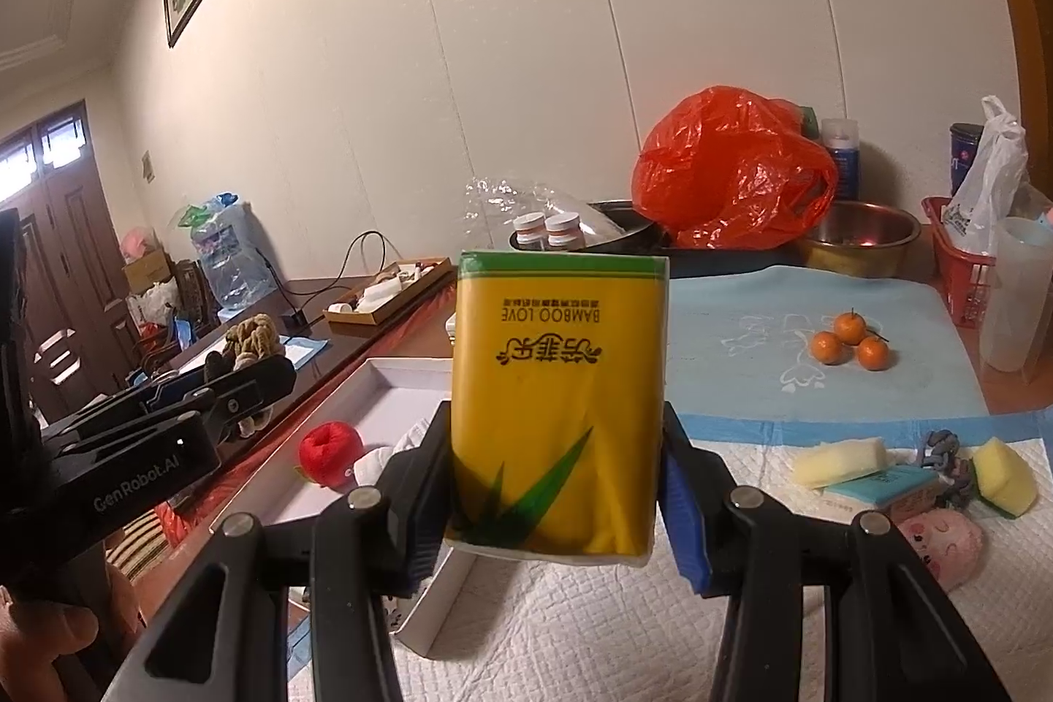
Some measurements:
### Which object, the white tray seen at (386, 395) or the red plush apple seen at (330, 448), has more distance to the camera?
I think the white tray.

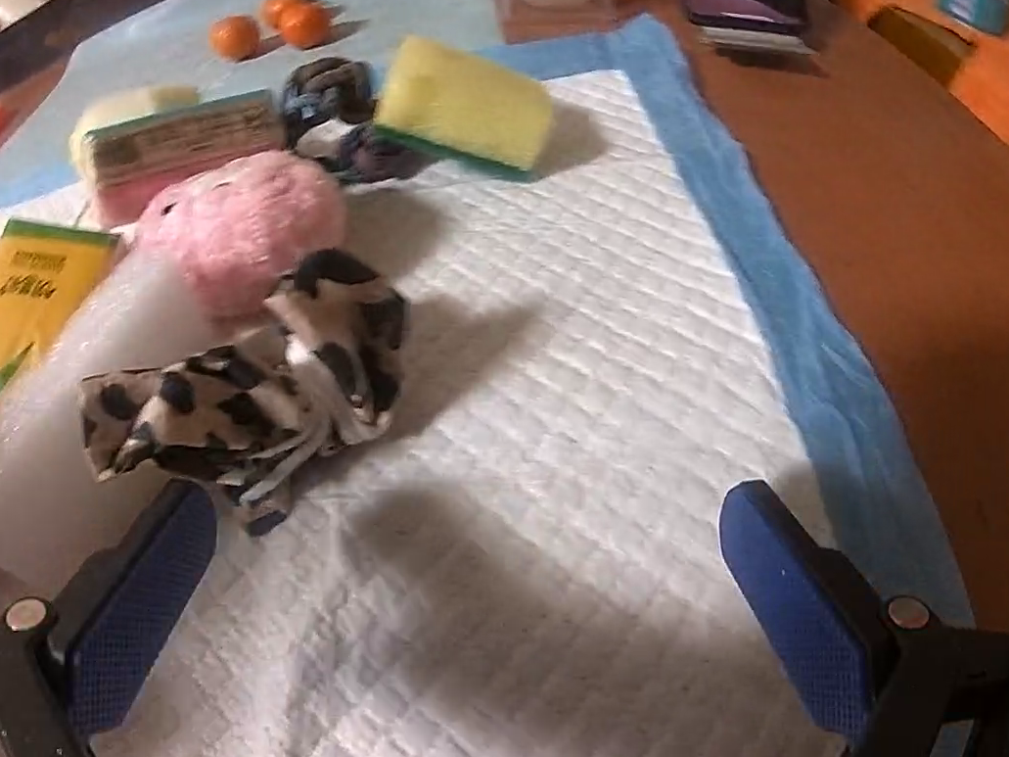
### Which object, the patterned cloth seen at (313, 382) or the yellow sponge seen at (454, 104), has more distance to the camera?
I think the yellow sponge.

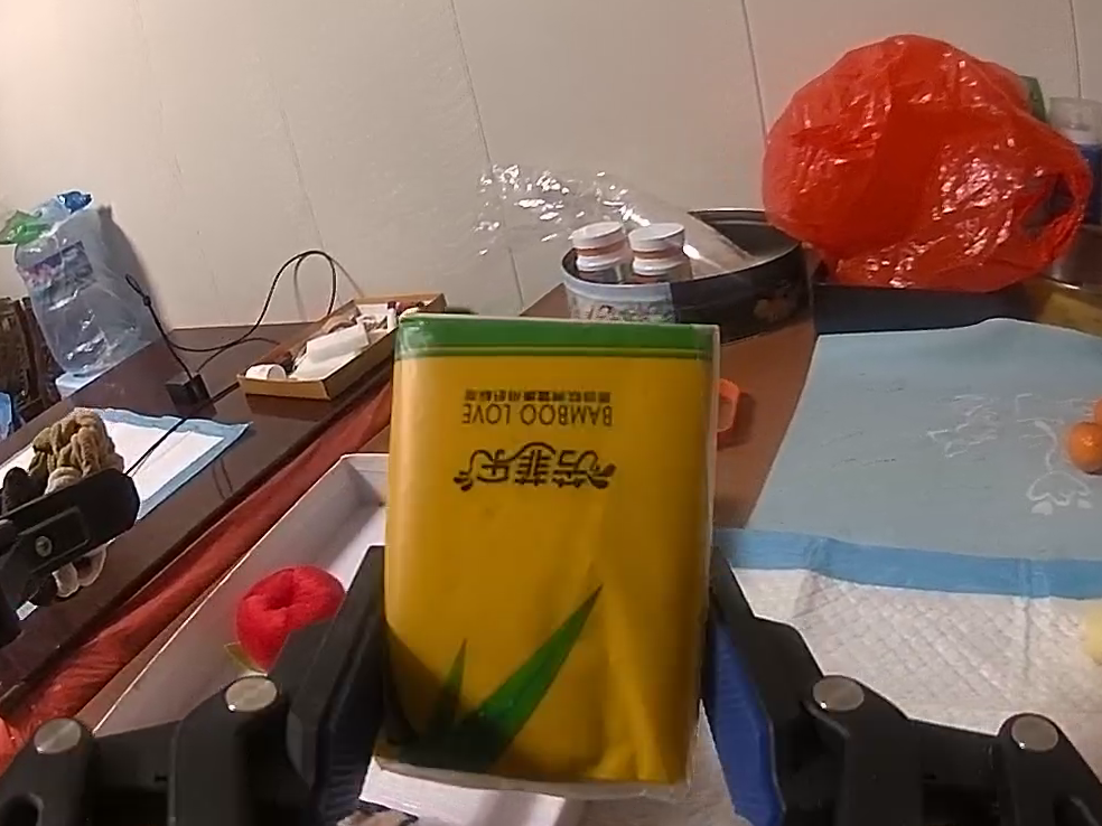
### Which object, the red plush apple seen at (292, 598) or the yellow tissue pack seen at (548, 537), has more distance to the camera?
I think the red plush apple.

